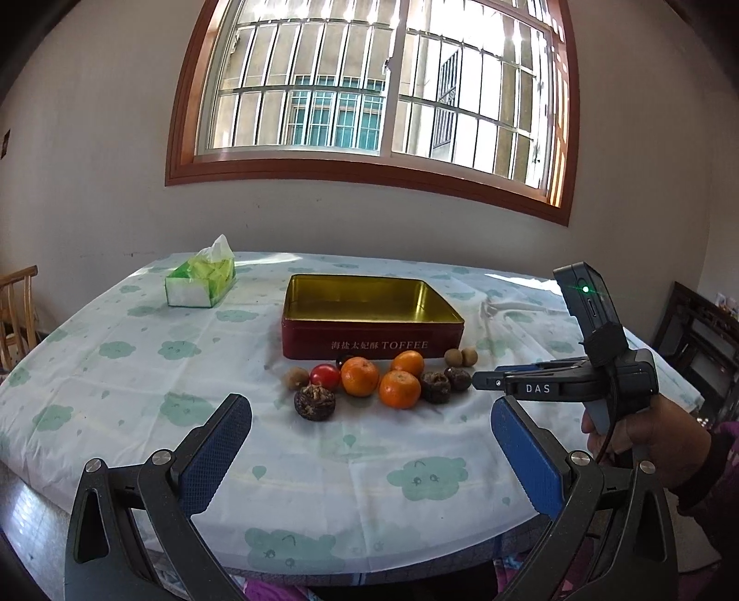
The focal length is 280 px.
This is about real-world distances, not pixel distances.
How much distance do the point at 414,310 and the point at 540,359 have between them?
23.4 centimetres

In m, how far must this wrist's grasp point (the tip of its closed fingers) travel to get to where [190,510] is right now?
0.094

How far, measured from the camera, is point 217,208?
79.3 cm

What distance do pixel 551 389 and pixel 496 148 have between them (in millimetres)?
1216

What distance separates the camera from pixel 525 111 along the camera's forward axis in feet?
3.032

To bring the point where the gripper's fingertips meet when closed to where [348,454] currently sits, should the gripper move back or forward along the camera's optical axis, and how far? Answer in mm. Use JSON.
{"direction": "forward", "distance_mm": 86}

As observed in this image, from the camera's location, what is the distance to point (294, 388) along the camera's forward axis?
0.272 metres

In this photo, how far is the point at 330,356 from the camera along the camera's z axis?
337 mm

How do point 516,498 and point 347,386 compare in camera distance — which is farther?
point 347,386

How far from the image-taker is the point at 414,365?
0.998 ft

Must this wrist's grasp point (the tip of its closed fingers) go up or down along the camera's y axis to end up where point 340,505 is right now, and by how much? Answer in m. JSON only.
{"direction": "down", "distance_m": 0.103}

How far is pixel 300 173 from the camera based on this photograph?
2.571 feet

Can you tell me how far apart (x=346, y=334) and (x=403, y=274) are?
0.418 metres

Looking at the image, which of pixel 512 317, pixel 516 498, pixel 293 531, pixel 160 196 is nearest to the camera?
pixel 293 531

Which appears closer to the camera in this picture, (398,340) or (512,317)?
(398,340)

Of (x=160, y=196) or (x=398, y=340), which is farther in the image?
(x=160, y=196)

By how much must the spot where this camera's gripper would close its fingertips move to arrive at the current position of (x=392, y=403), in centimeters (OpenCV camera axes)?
(2.1, 5.2, 13.5)

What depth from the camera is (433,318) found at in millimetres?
468

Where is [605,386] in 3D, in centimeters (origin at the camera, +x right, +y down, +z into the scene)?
(16.5, 5.2, 14.5)

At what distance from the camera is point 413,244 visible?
919 millimetres

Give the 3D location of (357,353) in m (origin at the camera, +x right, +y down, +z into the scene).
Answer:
(-0.016, 0.049, 0.343)

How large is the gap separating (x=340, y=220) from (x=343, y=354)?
64.5 centimetres

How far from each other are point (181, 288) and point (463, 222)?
85.6cm

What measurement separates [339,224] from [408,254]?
24.8 cm

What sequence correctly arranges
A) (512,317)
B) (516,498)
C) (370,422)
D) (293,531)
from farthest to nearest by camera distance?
(512,317), (370,422), (516,498), (293,531)

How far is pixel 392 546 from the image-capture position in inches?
5.62

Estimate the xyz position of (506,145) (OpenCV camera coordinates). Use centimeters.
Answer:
(60.5, -74.7, 100.1)
